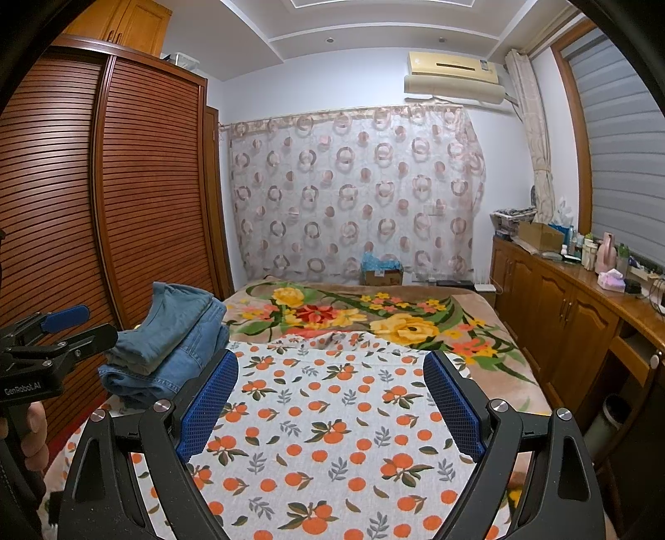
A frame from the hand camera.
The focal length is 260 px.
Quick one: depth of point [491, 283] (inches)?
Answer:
About 78.2 inches.
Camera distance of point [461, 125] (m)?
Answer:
About 1.618 meters.
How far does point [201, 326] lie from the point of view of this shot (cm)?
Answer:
About 44.8 centimeters.
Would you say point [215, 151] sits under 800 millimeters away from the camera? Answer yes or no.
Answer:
No.
